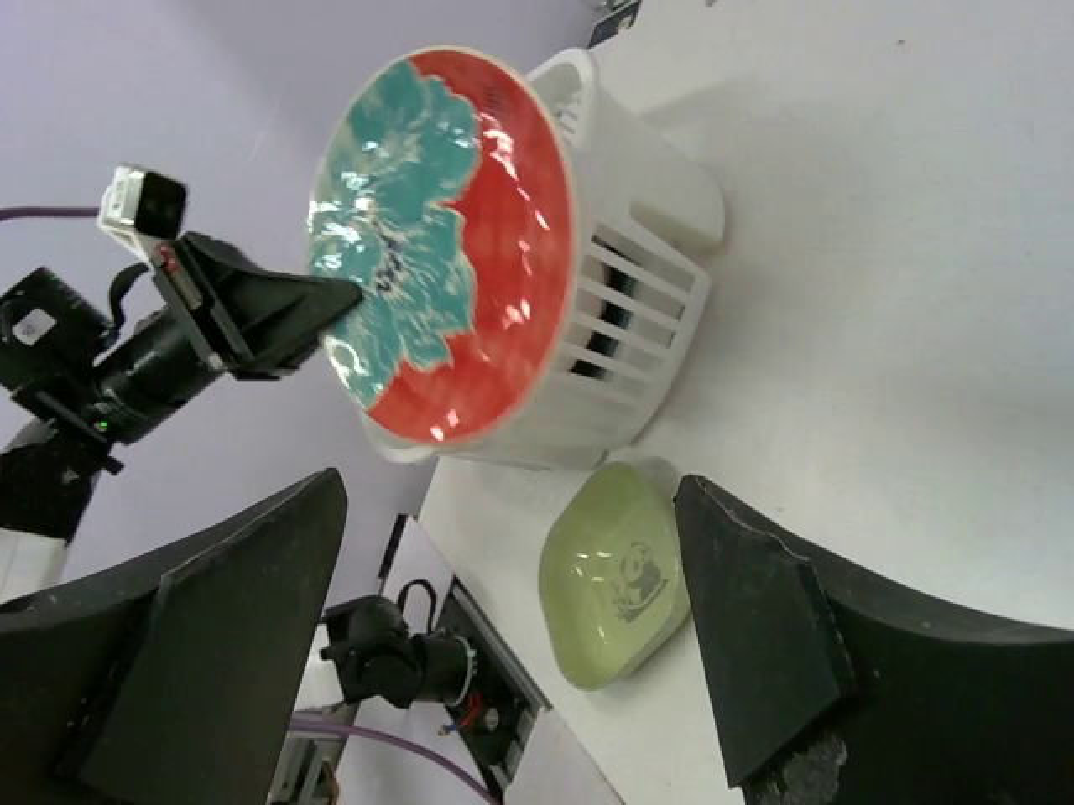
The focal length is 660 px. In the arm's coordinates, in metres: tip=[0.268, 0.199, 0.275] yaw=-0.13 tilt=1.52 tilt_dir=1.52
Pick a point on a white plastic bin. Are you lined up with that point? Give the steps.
White plastic bin: pixel (646, 202)
Going straight down, the gripper lands at: (1048, 649)
Gap right in the image ≈ -0.089 m
Gap up in the image ≈ 0.299 m
Image right, in the arm's axes = (cos(yaw), sin(yaw)) = (cos(-0.13), sin(-0.13)) = (0.992, -0.130)
Image up, in the arm's axes = (-sin(yaw), cos(yaw)) = (0.130, 0.992)
Move = gap right × image right + gap up × image up = -0.089 × (0.992, -0.130) + 0.299 × (0.130, 0.992) = (-0.049, 0.308) m
Goal = tip + move = (0.268, 0.199) + (-0.049, 0.308) = (0.219, 0.507) m
Length of the move = √((-0.049)² + 0.308²) = 0.312 m
Lined up (within 0.02 m)? 0.312 ≥ 0.02, so no
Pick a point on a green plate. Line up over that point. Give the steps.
Green plate: pixel (620, 576)
Going straight down, the gripper lands at: (1048, 649)
Gap right in the image ≈ -0.258 m
Gap up in the image ≈ 0.107 m
Image right, in the arm's axes = (cos(yaw), sin(yaw)) = (cos(-0.13), sin(-0.13)) = (0.992, -0.130)
Image up, in the arm's axes = (-sin(yaw), cos(yaw)) = (0.130, 0.992)
Move = gap right × image right + gap up × image up = -0.258 × (0.992, -0.130) + 0.107 × (0.130, 0.992) = (-0.242, 0.140) m
Goal = tip + move = (0.268, 0.199) + (-0.242, 0.140) = (0.026, 0.339) m
Length of the move = √((-0.242)² + 0.140²) = 0.280 m
Lined up to begin with (within 0.02 m)? 0.280 ≥ 0.02, so no
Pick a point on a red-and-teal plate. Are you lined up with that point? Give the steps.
Red-and-teal plate: pixel (445, 252)
Going straight down, the gripper lands at: (1048, 649)
Gap right in the image ≈ -0.126 m
Gap up in the image ≈ 0.208 m
Image right, in the arm's axes = (cos(yaw), sin(yaw)) = (cos(-0.13), sin(-0.13)) = (0.992, -0.130)
Image up, in the arm's axes = (-sin(yaw), cos(yaw)) = (0.130, 0.992)
Move = gap right × image right + gap up × image up = -0.126 × (0.992, -0.130) + 0.208 × (0.130, 0.992) = (-0.098, 0.223) m
Goal = tip + move = (0.268, 0.199) + (-0.098, 0.223) = (0.170, 0.422) m
Length of the move = √((-0.098)² + 0.223²) = 0.244 m
Lined up (within 0.02 m)? 0.244 ≥ 0.02, so no
